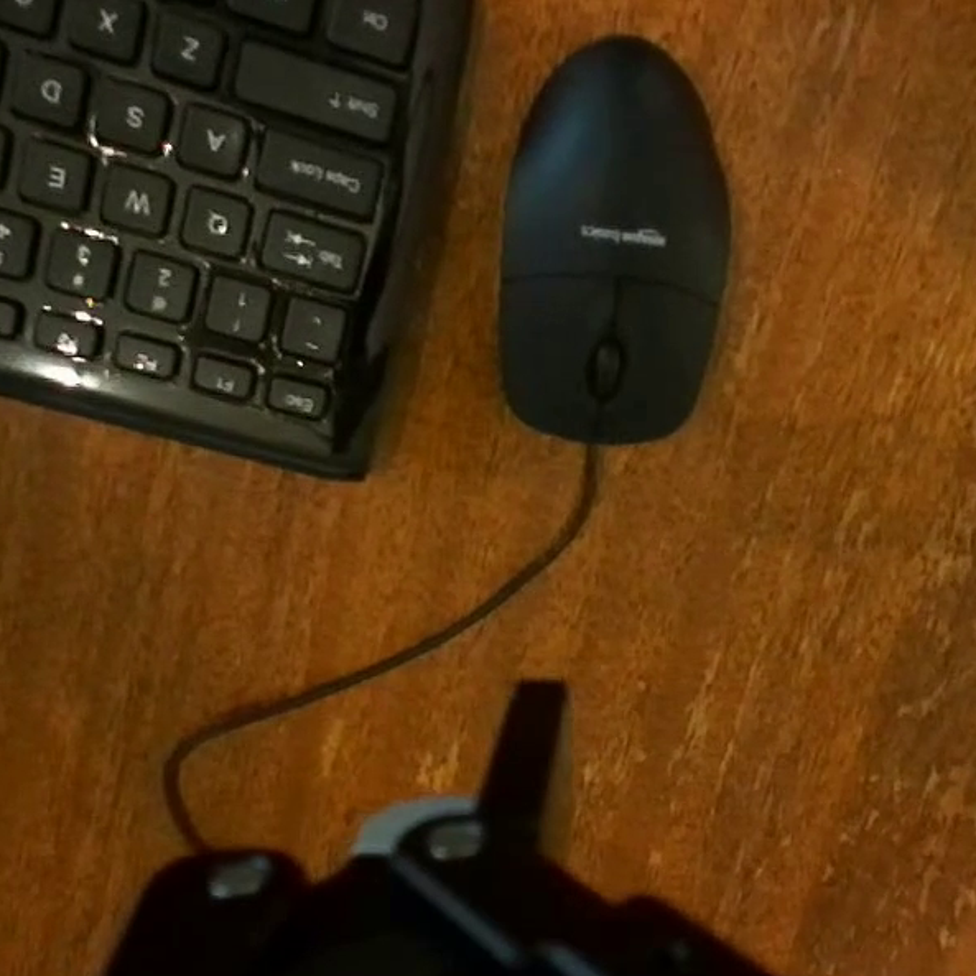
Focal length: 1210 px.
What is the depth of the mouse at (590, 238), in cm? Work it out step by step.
True size ~ 5.9 cm
Edges: (504, 234), (731, 246)
Size in the image = sqrt((731 - 504)**2 + (246 - 234)**2) = 227 px
Distance = focal length * true size / size in the image = 1210 * 5.9 / 227 = 31.4 cm
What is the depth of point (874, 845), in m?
0.41
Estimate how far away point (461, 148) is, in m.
0.32
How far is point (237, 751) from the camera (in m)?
0.37
